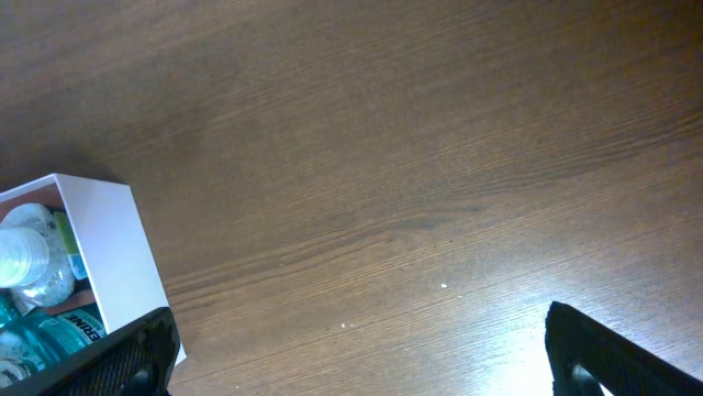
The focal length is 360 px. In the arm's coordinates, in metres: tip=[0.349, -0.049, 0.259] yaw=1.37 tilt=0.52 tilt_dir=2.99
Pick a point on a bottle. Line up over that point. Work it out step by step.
Bottle: at (37, 274)
Where the gripper would land: (357, 256)
Offset right in the picture ≈ -0.232 m
Offset up in the picture ≈ -0.007 m
Picture right, in the arm's axes = (cos(yaw), sin(yaw)) = (cos(1.37), sin(1.37)) = (0.199, 0.980)
Picture up, in the arm's axes = (-sin(yaw), cos(yaw)) = (-0.980, 0.199)
Move = offset right * picture right + offset up * picture up = -0.232 * (0.199, 0.980) + (-0.007) * (-0.980, 0.199) = (-0.039, -0.229) m
Goal = tip + move = (0.349, -0.049) + (-0.039, -0.229) = (0.310, -0.278) m
Distance to move = sqrt((-0.039)^2 + (-0.229)^2) = 0.232 m
Lined up to begin with (within 0.02 m)? 0.232 >= 0.02, so no
